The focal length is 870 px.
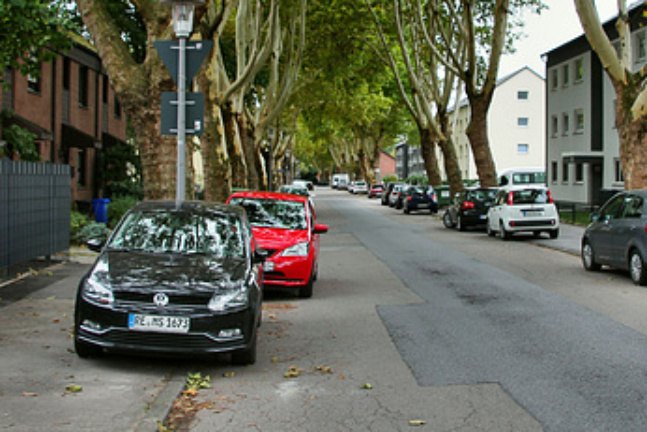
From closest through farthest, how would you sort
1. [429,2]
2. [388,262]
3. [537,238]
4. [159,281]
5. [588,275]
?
[159,281] < [588,275] < [388,262] < [537,238] < [429,2]

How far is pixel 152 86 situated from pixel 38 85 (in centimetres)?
1606

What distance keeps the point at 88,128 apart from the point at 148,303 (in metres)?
27.5

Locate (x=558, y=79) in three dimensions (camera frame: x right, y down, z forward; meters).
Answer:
(13.15, -7.64, 47.80)

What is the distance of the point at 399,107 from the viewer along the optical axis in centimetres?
6876

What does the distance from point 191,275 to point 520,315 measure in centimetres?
475

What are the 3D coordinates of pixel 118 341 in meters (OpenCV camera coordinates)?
(-1.73, 1.05, 7.60)

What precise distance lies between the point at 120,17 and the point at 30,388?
968 inches

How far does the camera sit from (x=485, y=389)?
6990mm

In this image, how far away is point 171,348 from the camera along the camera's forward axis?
24.9 ft

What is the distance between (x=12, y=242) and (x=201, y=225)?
557cm

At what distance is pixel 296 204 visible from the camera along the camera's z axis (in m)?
14.5

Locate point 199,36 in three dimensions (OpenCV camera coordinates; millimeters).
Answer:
(-2029, -2938, 14195)

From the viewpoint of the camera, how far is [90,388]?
23.1 feet

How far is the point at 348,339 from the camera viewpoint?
31.3ft

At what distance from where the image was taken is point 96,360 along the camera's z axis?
26.6ft

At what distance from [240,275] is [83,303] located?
137 cm

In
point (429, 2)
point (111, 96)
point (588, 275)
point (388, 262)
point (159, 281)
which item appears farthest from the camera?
point (111, 96)

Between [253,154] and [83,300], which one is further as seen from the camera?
[253,154]

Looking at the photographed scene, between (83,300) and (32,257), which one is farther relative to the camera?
(32,257)

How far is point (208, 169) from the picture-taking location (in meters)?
18.3

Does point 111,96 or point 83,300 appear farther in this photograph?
point 111,96

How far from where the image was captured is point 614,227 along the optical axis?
15.4m
